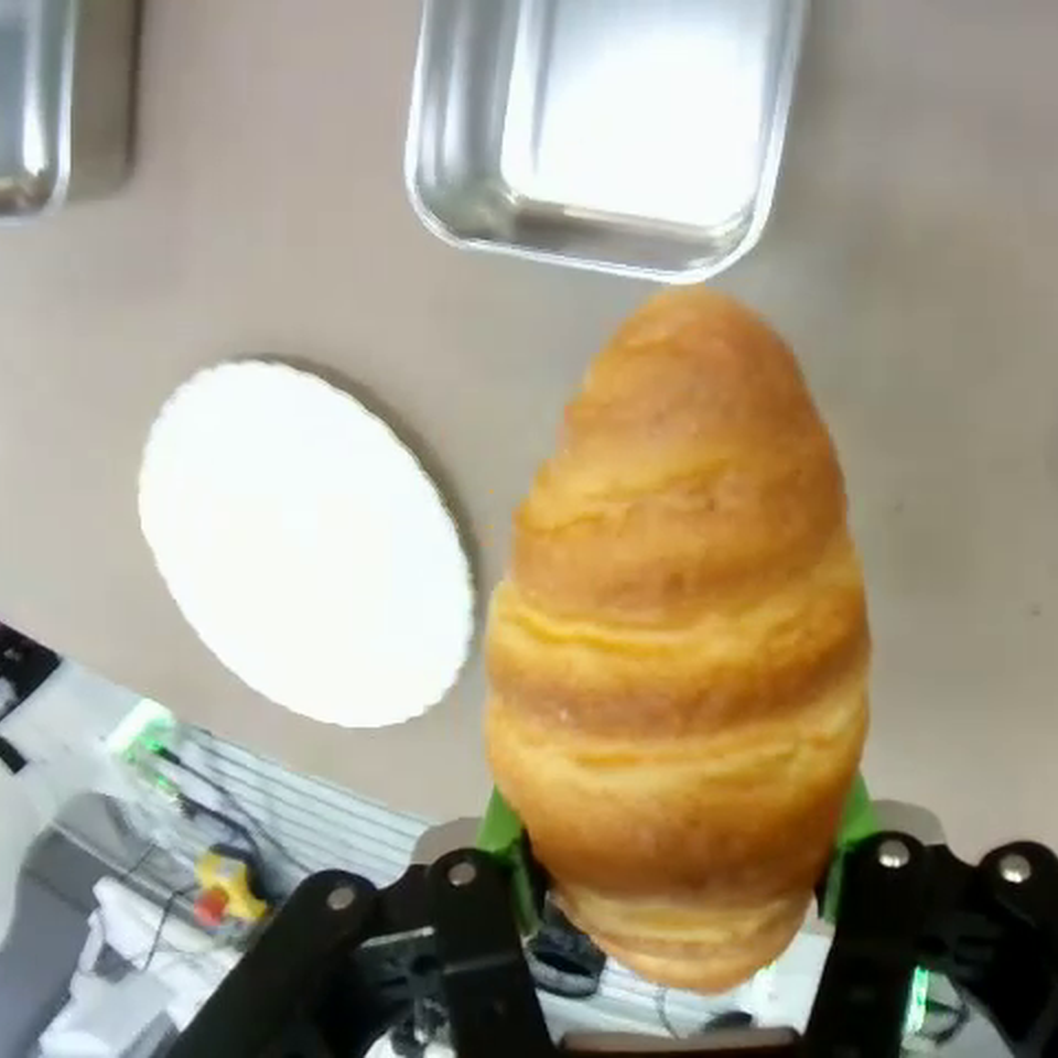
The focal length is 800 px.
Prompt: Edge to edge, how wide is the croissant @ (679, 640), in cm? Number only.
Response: 5.3

